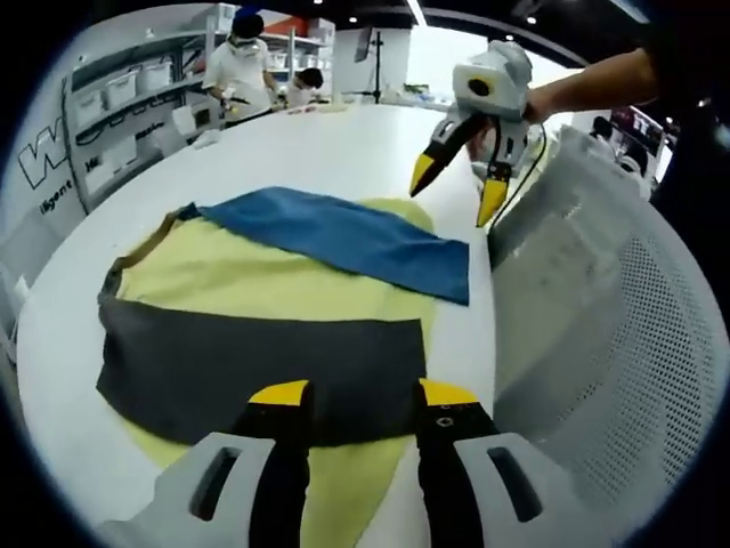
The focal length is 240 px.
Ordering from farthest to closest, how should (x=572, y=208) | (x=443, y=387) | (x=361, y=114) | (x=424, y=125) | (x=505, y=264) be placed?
1. (x=361, y=114)
2. (x=424, y=125)
3. (x=505, y=264)
4. (x=572, y=208)
5. (x=443, y=387)

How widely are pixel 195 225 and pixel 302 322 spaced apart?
0.238 m

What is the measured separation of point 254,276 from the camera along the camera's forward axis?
0.707 feet

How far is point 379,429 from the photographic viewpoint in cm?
12.8

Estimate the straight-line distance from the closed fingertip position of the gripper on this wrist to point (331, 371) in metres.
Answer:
0.042

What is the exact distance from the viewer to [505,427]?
126 millimetres

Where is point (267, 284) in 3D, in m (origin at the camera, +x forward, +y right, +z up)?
(0.211, -0.095, -0.010)

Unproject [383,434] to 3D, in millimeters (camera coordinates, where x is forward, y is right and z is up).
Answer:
(126, 9, -99)

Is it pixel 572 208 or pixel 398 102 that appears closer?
pixel 572 208

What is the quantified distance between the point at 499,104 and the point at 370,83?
2221 millimetres

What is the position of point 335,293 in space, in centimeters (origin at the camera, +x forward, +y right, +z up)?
(20.8, -2.9, -1.8)

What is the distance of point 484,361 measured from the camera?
6.55 inches

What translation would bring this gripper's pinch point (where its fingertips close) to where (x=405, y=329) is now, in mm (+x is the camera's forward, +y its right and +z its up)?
(59, 30, 7)

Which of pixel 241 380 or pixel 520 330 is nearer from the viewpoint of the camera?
pixel 241 380

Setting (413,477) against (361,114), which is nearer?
(413,477)

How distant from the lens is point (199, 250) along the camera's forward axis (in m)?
0.230

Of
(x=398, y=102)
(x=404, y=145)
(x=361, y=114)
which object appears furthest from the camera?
(x=398, y=102)

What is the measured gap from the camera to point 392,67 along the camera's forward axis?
3.806 meters

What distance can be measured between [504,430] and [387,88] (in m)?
3.655

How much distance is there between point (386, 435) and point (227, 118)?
1.771 metres

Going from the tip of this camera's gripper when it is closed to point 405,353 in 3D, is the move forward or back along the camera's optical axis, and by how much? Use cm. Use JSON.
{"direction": "forward", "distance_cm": 4.4}

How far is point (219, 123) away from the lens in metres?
1.762

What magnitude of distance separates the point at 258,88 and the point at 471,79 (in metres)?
1.661

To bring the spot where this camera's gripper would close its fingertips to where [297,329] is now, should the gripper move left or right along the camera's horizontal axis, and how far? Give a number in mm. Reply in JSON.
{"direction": "left", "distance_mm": 54}

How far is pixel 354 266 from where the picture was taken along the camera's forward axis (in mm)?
223

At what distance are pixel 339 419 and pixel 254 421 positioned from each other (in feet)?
0.258

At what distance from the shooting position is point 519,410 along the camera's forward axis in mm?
130
